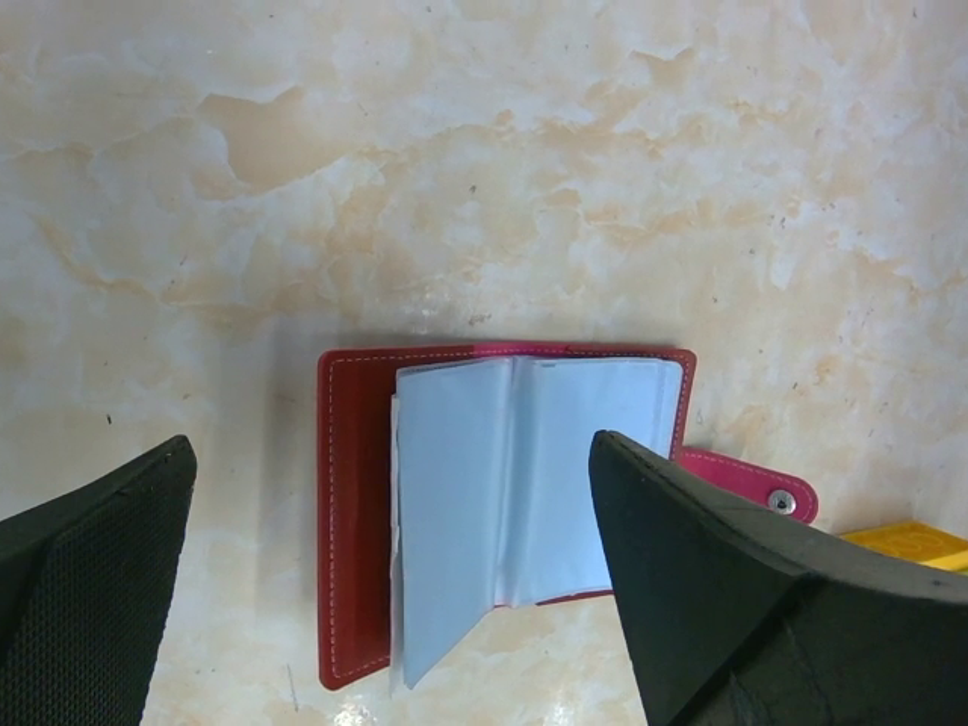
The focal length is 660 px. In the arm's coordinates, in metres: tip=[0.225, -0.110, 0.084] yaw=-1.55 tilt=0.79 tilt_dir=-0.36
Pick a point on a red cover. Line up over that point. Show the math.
Red cover: pixel (356, 371)
Going straight down, the gripper lands at: (327, 397)
Error right in the picture ≈ 0.009 m
Error up in the picture ≈ 0.008 m
Picture right, in the arm's axes = (cos(yaw), sin(yaw)) = (cos(-1.55), sin(-1.55)) = (0.021, -1.000)
Picture up, in the arm's axes = (-sin(yaw), cos(yaw)) = (1.000, 0.021)
Move = error right × picture right + error up × picture up = 0.009 × (0.021, -1.000) + 0.008 × (1.000, 0.021) = (0.008, -0.009) m
New position = tip + move = (0.225, -0.110) + (0.008, -0.009) = (0.233, -0.119) m
Length of the move = √(0.008² + (-0.009)²) = 0.012 m
Lined up before the move (within 0.02 m)? 0.012 < 0.02, so yes
